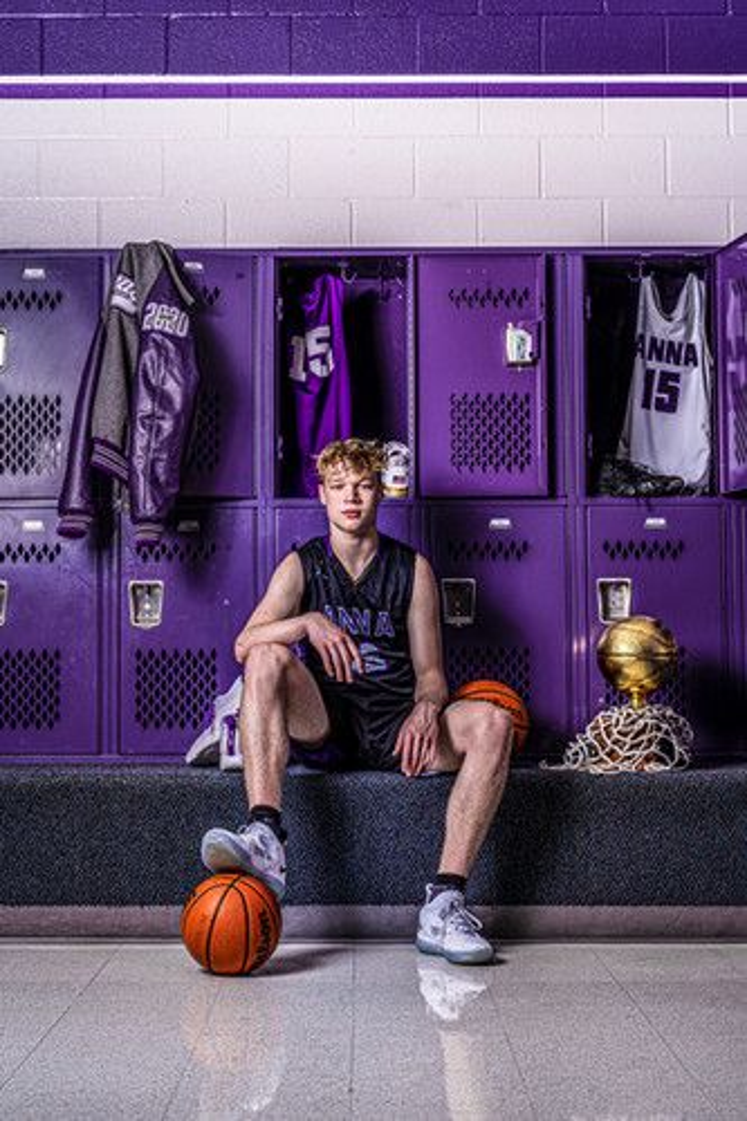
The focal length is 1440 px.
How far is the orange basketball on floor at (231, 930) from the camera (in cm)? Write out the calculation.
Edges: (231, 871), (231, 977)
Physical size: about 21.3 cm
Apparent size = 977 - 871 = 106 px
Depth = focal length * physical size / apparent size = 1440 * 21.3 / 106 = 289.4 cm
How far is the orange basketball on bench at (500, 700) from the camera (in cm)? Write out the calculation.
Edges: (459, 687), (524, 743)
Physical size: about 22.1 cm
Apparent size = sqrt((524 - 459)^2 + (743 - 687)^2) = 86 px
Depth = focal length * physical size / apparent size = 1440 * 22.1 / 86 = 370.0 cm
